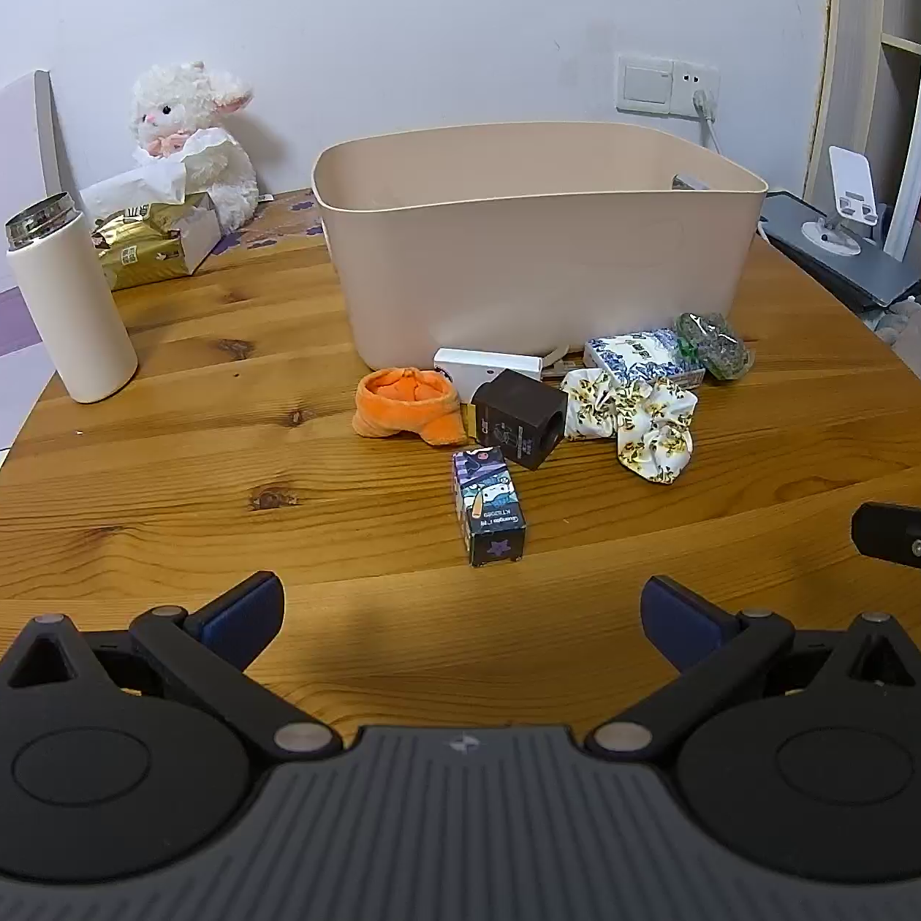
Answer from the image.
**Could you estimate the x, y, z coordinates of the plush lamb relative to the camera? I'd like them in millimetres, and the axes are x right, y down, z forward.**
(-317, -388, 462)

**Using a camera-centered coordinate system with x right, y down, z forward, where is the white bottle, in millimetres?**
(-269, -106, 279)

